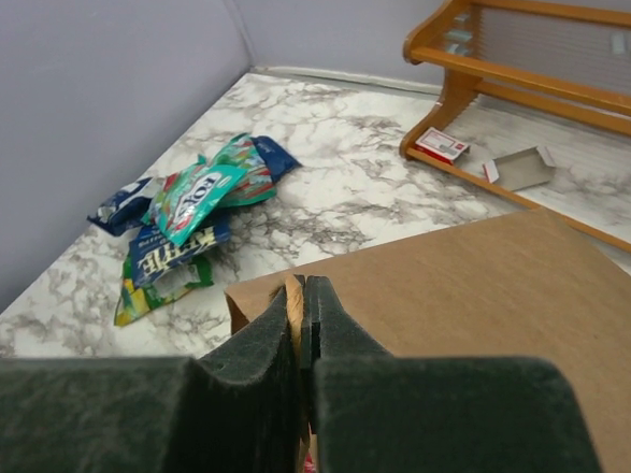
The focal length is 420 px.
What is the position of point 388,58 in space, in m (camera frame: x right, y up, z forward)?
(0.128, 0.312, 0.733)

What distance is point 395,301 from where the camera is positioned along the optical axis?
0.262 metres

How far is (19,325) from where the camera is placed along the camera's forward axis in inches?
27.01

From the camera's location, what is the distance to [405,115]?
69.1cm

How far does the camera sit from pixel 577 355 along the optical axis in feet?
0.820

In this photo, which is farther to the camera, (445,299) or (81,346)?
(81,346)

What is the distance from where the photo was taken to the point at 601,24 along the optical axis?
44.5cm

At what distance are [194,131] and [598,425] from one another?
82.3 cm

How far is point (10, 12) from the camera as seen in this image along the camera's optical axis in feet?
2.062

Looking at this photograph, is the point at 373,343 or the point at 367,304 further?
the point at 367,304

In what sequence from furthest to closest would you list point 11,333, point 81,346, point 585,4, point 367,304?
point 11,333
point 81,346
point 585,4
point 367,304

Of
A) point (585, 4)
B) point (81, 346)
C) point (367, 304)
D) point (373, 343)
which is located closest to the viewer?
point (373, 343)

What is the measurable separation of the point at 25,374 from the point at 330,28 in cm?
82.6

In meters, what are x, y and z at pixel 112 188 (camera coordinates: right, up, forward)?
(-0.396, 0.093, 0.829)

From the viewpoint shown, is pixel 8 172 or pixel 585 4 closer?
pixel 585 4

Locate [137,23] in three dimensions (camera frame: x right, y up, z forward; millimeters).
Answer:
(-324, 387, 763)

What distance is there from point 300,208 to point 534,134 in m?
0.350

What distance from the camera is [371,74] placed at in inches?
30.91

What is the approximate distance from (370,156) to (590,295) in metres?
0.417

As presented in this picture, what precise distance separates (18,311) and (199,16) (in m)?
0.638

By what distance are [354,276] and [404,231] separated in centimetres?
28.9

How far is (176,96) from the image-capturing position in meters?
0.867

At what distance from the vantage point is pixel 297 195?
2.161 feet
